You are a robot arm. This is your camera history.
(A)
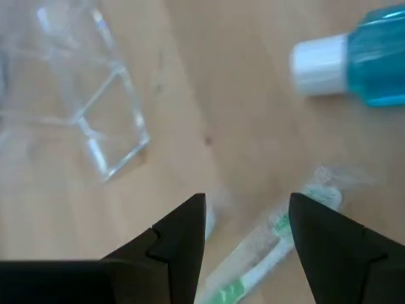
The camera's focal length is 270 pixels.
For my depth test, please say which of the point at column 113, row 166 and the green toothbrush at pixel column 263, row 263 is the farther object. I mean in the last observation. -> The point at column 113, row 166.
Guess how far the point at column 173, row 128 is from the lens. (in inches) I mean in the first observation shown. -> 6.7 inches.
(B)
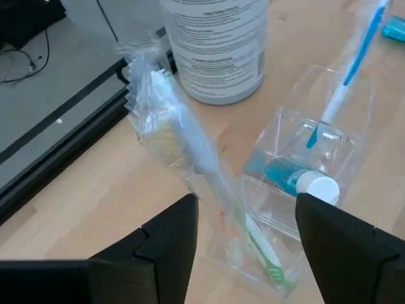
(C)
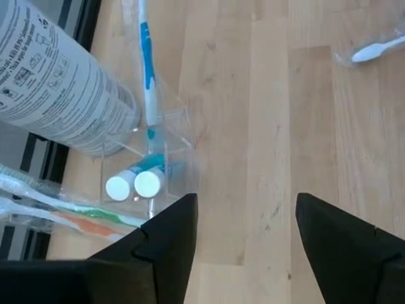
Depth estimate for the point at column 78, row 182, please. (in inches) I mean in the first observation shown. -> 8.7 inches.
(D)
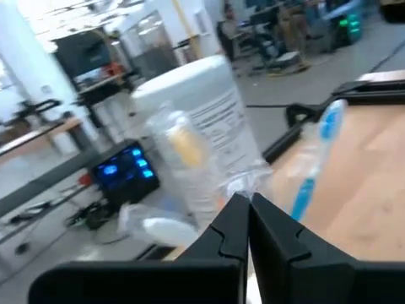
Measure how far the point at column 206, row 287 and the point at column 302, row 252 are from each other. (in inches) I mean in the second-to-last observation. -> 4.1 inches.
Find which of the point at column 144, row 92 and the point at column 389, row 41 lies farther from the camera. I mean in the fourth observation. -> The point at column 389, row 41.
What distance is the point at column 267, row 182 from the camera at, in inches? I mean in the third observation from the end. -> 10.5 inches.
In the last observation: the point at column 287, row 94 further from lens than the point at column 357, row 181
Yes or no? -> Yes.
